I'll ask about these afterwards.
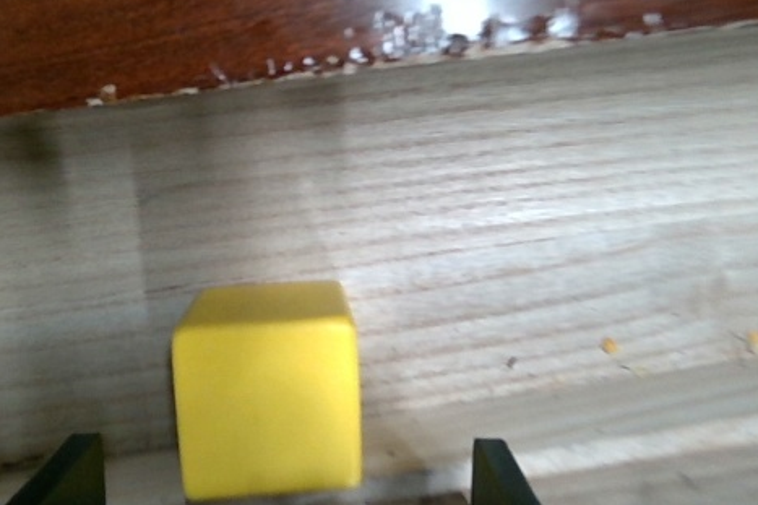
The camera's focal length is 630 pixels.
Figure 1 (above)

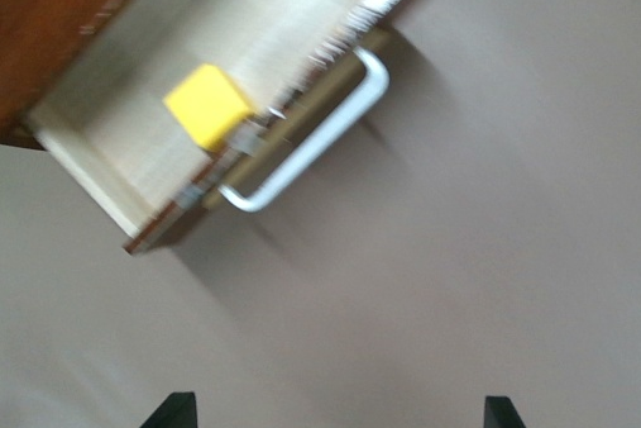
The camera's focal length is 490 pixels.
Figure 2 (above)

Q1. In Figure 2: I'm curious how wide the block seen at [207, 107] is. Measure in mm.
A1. Measured across, the block seen at [207, 107] comes to 54 mm.

